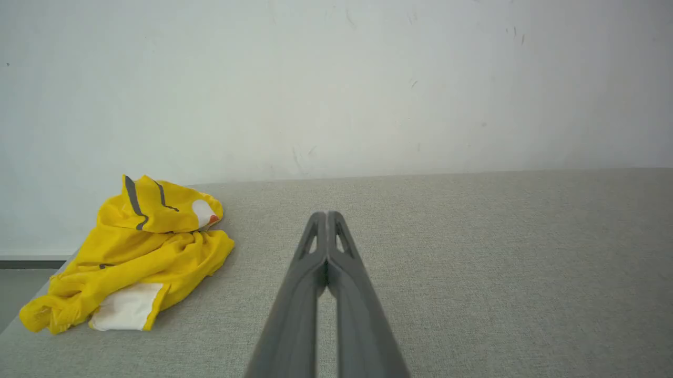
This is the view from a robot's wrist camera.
Measured in 3D, the distance from point (199,154) to point (253,248) is 35.6 cm.
Measured in 3D, the distance from point (80,155) to point (205,34) is 41.7 cm.
Measured in 3D, the distance from point (516,189) to point (124,43) is 68.7 cm.
The camera is separated from point (253,248) by 29.9 cm.
The camera's distance to point (205,34) comes out to 42.9 cm.
Point (80,155) has a depth from the camera of 55.6 cm.
